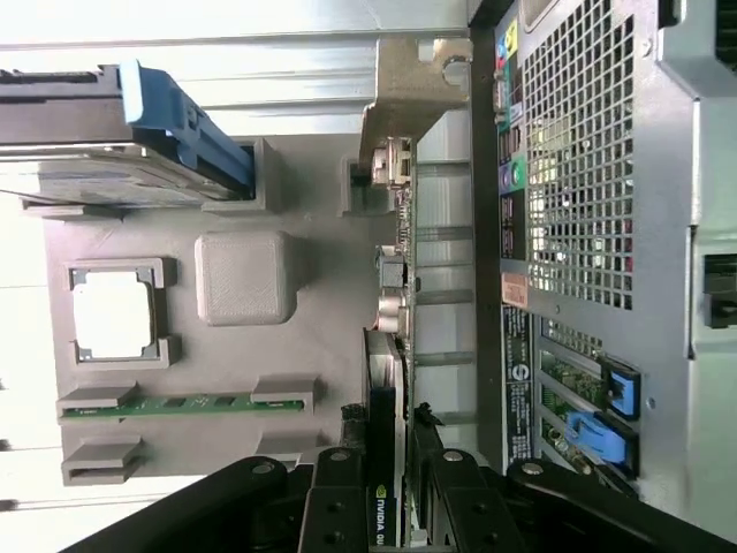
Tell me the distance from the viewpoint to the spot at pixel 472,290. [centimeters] It's about 29.0 cm away.
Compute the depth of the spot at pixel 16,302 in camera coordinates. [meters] Its depth is about 0.282 m.
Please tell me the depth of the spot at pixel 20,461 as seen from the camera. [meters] Around 0.291 m.
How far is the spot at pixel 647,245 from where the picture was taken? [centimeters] It's 13.7 cm away.
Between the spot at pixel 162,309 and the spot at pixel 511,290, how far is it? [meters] ~0.206 m
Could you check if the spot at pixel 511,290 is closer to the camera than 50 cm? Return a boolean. True
